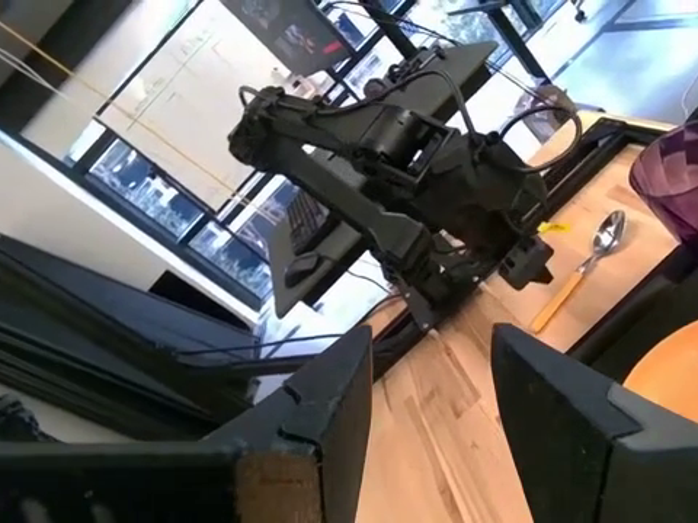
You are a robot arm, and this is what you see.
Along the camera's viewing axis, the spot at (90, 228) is 3.5 meters out.
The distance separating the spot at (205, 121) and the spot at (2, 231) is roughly 1.6 meters.
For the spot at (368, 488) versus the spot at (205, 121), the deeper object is the spot at (205, 121).
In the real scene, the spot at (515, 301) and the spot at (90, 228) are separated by 3.5 meters, point to point.
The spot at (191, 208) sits 3.6 meters from the camera.
